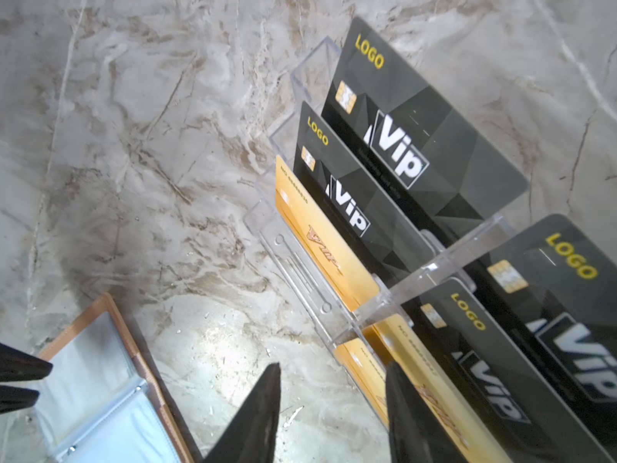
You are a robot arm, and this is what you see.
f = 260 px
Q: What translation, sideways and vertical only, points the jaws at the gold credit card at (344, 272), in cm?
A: 0.5 to the right, 0.5 up
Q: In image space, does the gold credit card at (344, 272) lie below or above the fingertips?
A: above
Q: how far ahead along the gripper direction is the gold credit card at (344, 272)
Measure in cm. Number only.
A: 5.5
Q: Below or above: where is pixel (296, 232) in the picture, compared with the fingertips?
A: above
